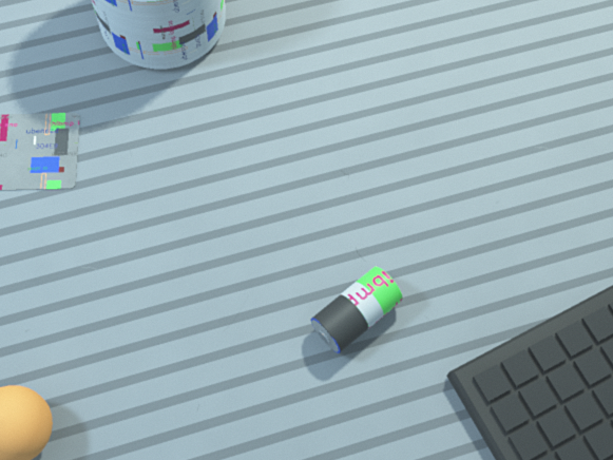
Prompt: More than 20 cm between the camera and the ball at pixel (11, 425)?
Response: Yes.

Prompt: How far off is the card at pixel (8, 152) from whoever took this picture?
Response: About 58.9 cm.

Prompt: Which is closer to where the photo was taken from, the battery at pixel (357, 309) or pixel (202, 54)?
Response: The battery at pixel (357, 309).

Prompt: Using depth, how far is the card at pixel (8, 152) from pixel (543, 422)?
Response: About 36.5 cm.

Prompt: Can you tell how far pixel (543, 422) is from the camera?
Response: About 51.7 cm.

